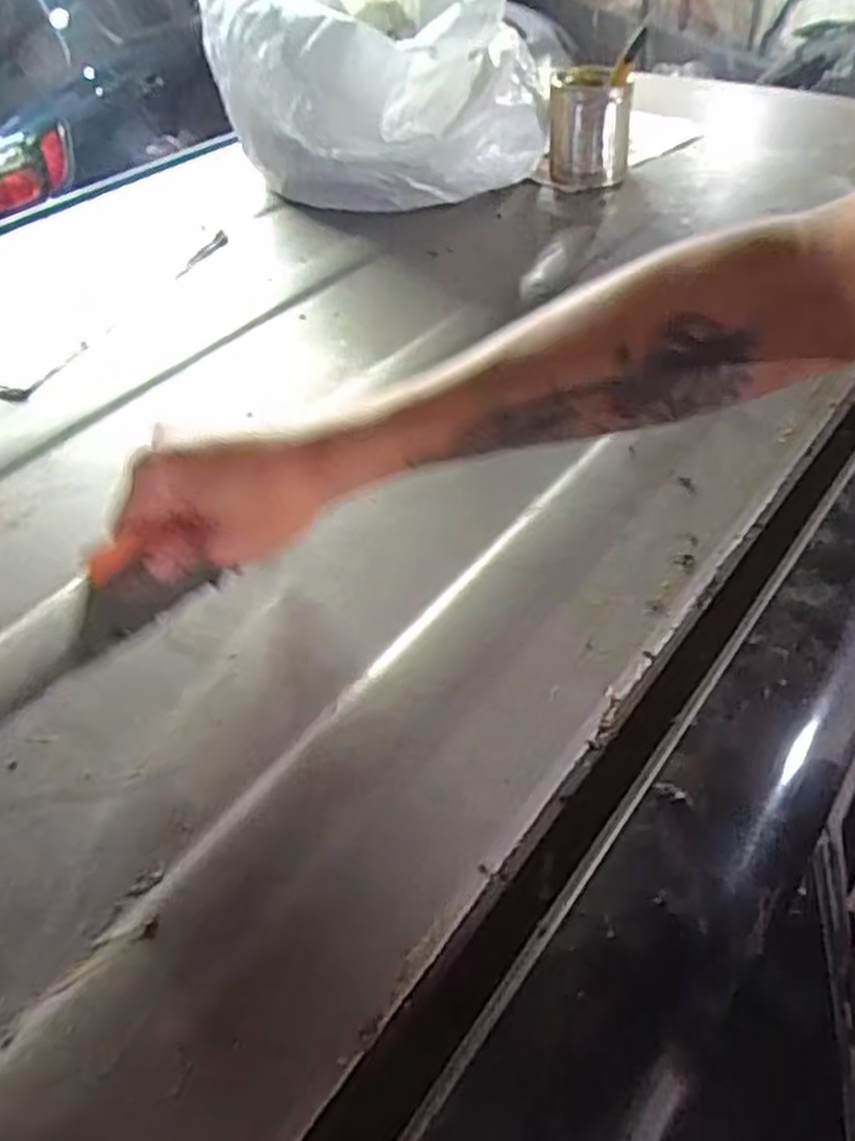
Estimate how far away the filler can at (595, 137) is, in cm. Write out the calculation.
Opposite edges: (592, 65), (584, 192)
True size ≈ 15.0 cm
Apparent size = √((592 − 584)² + (192 − 65)²) = 127 px
Focal length ≈ 790 px
Distance = focal length × true size ÷ apparent size = 790 × 15.0 ÷ 127 = 93.3 cm
